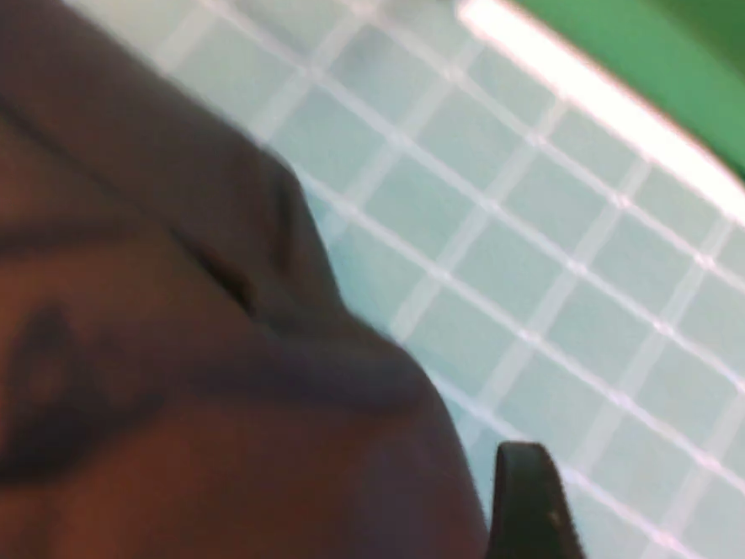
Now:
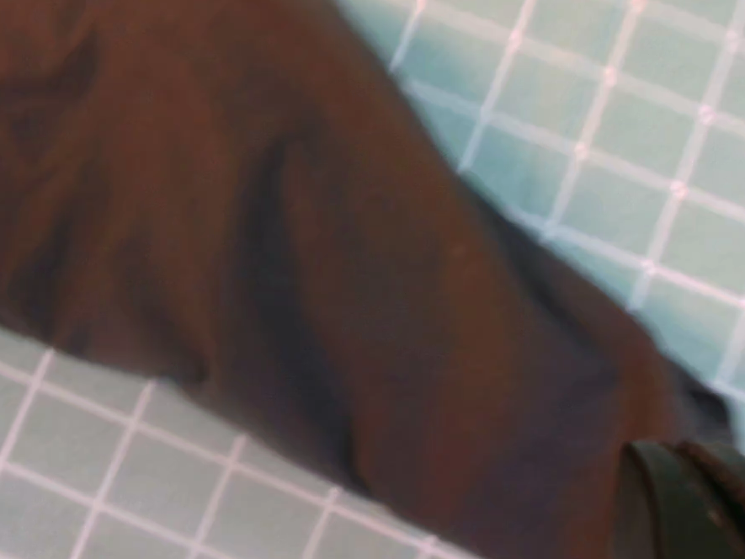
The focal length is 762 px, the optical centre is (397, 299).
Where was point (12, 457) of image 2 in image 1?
out of view
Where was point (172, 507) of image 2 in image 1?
out of view
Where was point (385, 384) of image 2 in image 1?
out of view
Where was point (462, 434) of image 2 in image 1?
out of view
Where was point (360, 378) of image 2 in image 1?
out of view
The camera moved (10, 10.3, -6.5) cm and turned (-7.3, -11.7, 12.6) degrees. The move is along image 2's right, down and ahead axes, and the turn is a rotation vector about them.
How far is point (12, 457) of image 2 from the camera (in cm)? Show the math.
Match in image 1: out of view, so can't triangulate
Depth by eye: about 34.4 cm
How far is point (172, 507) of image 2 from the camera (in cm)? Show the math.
Match in image 1: out of view, so can't triangulate
Depth by eye: about 34.3 cm
